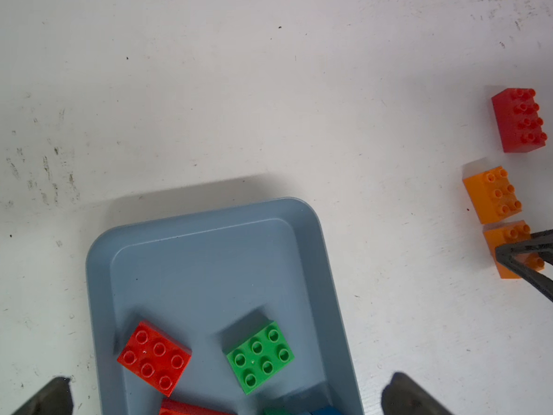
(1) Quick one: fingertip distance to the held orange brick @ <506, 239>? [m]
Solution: 0.354 metres
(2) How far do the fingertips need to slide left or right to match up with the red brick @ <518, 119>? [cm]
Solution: right by 31.3 centimetres
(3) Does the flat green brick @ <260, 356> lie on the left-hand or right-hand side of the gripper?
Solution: right
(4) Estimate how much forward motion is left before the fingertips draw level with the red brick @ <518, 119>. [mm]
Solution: 284 millimetres
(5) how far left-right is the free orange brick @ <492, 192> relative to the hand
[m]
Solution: right by 0.261 metres
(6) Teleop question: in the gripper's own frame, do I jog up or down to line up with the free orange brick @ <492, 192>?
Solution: down
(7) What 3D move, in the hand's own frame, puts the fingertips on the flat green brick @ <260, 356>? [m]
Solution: right by 0.023 metres, down by 0.121 metres, forward by 0.113 metres
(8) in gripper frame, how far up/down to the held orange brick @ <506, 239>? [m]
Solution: down by 0.078 metres
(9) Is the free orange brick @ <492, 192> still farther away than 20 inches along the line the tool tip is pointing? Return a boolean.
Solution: false
